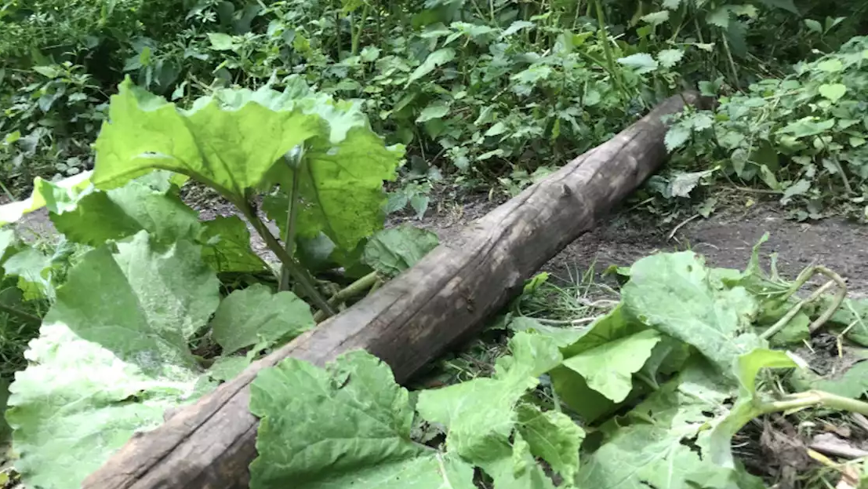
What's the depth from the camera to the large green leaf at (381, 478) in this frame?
The depth is 1182 millimeters.

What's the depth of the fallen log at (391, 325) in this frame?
The depth is 1385 millimeters.

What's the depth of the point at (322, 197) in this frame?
The depth is 1563 millimeters.

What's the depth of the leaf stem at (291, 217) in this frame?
The depth is 1541 millimeters.

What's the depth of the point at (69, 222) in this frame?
The depth is 1490 millimeters.

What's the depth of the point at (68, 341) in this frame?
The depth is 1338 millimeters.

